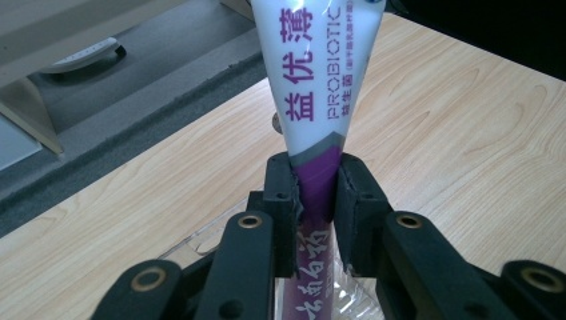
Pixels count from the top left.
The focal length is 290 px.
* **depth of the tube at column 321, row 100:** 8 cm.
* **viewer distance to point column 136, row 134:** 122 cm.
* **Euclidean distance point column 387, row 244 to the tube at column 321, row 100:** 4 cm.
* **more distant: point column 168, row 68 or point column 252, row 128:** Point column 168, row 68.
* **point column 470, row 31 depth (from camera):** 111 cm.
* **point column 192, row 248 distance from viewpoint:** 26 cm.
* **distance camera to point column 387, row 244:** 7 cm.
